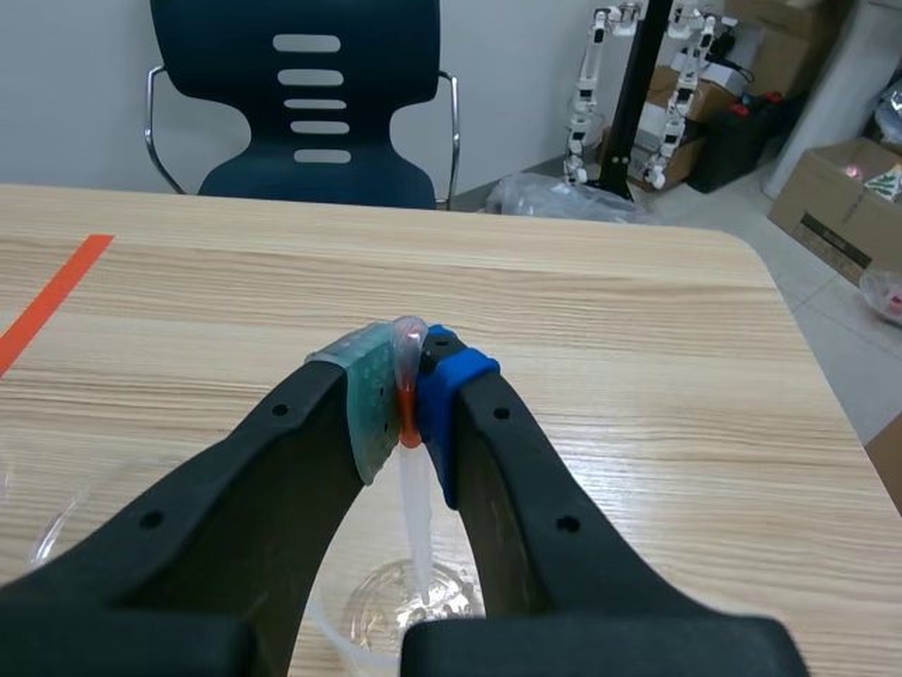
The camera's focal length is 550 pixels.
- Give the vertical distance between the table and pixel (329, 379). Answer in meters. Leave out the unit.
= 0.195
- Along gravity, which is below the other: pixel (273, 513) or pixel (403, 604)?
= pixel (403, 604)
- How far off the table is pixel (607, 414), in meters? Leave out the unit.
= 0.000
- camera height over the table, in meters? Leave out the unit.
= 0.273
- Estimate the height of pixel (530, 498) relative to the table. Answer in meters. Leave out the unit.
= 0.207
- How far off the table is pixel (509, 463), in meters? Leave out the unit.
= 0.204
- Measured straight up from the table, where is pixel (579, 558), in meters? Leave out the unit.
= 0.210
